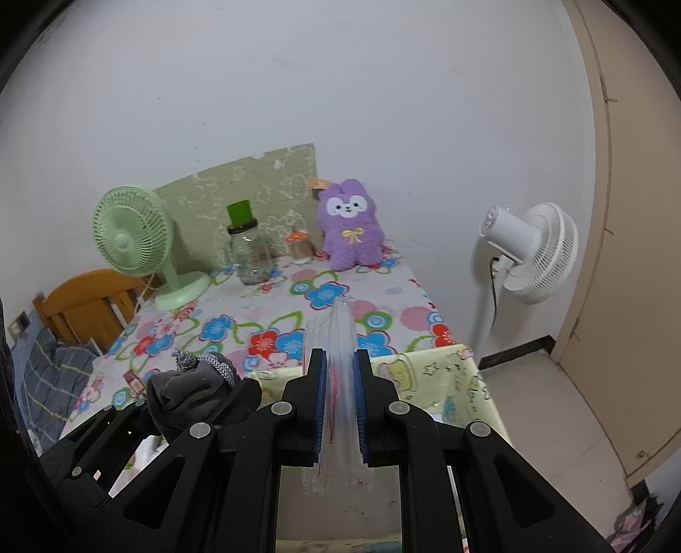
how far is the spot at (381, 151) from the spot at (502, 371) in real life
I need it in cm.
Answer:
110.6 centimeters
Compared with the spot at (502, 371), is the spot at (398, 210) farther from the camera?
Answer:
no
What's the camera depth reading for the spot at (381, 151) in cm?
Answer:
58.3 centimeters
